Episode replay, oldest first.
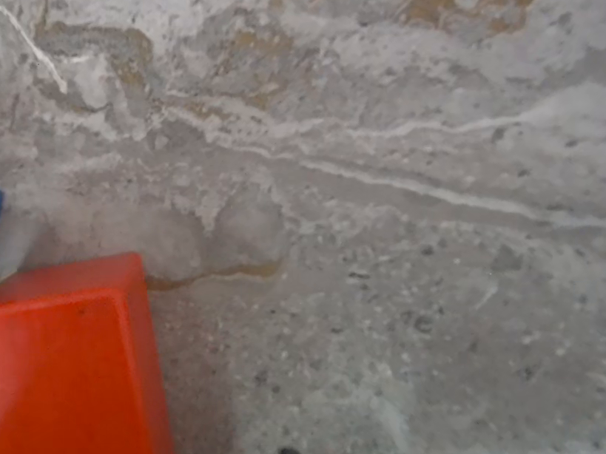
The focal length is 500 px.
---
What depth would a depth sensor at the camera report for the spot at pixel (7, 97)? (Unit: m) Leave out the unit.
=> 0.09
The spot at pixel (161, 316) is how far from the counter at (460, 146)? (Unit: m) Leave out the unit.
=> 0.07
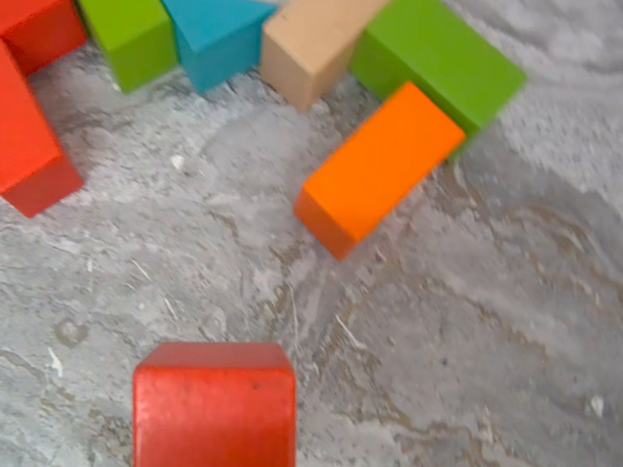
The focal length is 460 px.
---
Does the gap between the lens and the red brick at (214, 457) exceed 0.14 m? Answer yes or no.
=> No
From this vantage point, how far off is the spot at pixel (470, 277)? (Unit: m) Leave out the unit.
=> 0.21
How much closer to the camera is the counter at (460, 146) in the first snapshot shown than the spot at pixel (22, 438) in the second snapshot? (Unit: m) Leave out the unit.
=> 0.05
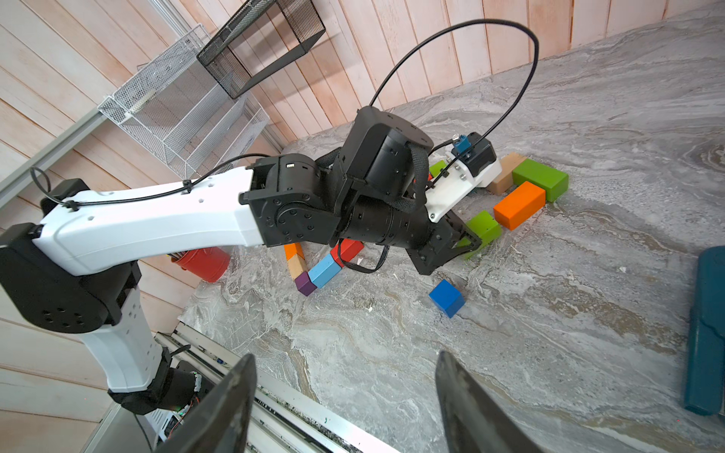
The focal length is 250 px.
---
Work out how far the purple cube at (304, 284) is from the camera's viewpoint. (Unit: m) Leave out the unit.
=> 0.48
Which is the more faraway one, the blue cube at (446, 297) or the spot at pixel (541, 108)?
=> spot at pixel (541, 108)
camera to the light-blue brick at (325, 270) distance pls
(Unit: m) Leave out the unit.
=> 0.48
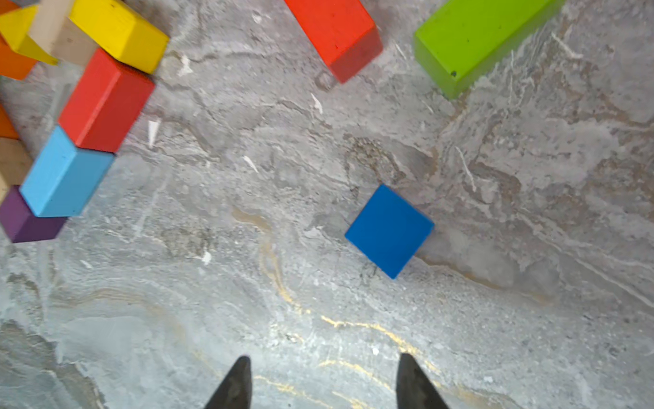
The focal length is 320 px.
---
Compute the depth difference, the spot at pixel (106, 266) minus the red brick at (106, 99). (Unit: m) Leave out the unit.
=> 0.03
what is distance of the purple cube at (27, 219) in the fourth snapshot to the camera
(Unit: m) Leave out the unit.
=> 0.23
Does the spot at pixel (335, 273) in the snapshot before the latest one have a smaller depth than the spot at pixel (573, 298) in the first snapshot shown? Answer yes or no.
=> No
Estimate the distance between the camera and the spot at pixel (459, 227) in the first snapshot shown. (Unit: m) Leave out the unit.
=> 0.12
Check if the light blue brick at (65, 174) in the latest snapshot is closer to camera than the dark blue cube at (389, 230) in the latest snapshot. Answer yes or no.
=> No
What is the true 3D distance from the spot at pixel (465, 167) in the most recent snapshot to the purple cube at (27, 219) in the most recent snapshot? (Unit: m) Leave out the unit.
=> 0.29
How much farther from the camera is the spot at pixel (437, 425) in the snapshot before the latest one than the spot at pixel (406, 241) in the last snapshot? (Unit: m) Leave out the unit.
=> 0.14
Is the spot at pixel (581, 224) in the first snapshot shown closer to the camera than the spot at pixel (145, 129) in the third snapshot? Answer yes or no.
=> Yes
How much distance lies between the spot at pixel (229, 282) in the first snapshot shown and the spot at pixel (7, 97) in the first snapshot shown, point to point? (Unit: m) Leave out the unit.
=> 0.06
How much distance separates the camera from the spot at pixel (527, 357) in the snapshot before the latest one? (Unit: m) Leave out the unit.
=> 0.28
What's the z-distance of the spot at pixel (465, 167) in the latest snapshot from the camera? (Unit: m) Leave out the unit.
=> 0.16
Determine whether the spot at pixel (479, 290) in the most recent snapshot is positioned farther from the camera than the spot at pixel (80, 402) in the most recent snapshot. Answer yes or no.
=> No
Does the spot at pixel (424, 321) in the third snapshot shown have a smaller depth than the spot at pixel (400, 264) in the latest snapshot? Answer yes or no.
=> No
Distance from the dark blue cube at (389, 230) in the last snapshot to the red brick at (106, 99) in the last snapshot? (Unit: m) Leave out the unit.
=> 0.20
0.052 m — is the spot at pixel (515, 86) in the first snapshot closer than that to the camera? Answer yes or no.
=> No
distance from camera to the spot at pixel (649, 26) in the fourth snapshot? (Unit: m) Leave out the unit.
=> 0.14
